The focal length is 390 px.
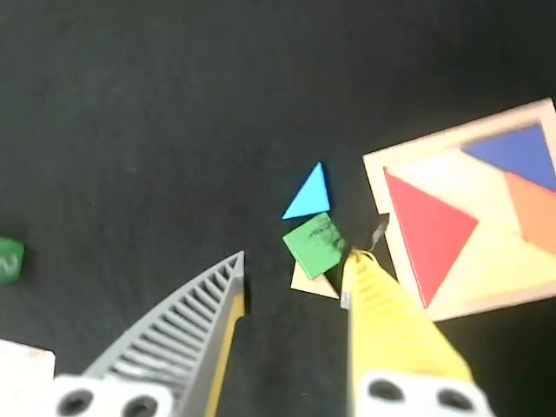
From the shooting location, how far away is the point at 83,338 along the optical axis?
0.322 meters

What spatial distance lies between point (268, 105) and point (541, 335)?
24.0 cm

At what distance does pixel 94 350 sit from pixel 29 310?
0.070 m

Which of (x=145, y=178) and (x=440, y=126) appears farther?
(x=145, y=178)

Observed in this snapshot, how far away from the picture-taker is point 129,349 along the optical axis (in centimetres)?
8.6

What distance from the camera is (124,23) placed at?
0.309m

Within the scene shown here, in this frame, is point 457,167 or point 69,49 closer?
point 457,167

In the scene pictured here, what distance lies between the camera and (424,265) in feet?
0.867

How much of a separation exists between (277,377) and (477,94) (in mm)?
237

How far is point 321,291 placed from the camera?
0.273 m

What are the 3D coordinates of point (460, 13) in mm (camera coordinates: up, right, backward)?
(123, 124, -257)

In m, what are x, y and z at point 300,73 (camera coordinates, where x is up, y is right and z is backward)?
(0.093, 0.022, -0.282)

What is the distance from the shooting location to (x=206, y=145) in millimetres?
299

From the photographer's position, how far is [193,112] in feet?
0.984

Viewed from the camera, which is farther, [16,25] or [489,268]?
[16,25]

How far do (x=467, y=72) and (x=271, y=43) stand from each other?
0.134 meters

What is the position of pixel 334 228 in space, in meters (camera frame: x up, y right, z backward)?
(-0.017, 0.045, -0.269)

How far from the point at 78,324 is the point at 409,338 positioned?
30.7 centimetres

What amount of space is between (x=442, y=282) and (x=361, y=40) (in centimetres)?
17.2

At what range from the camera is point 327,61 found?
0.278 meters

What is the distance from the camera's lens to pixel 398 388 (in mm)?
74
